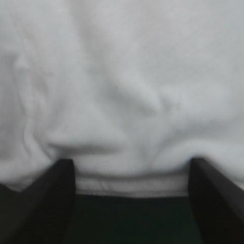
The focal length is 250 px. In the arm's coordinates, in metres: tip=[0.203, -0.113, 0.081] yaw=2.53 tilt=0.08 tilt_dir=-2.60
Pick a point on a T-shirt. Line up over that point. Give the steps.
T-shirt: pixel (133, 91)
Spot straight below the gripper: (134, 175)
Offset right in the image ≈ 0.001 m
Offset up in the image ≈ 0.041 m
Image right, in the arm's axes = (cos(yaw), sin(yaw)) = (cos(2.53), sin(2.53)) = (-0.819, 0.574)
Image up, in the arm's axes = (-sin(yaw), cos(yaw)) = (-0.574, -0.819)
Move = offset right × image right + offset up × image up = 0.001 × (-0.819, 0.574) + 0.041 × (-0.574, -0.819) = (-0.024, -0.033) m
New position = tip + move = (0.203, -0.113) + (-0.024, -0.033) = (0.179, -0.146) m
Length of the move = √((-0.024)² + (-0.033)²) = 0.041 m
Lined up to begin with (within 0.02 m)? 0.041 ≥ 0.02, so no
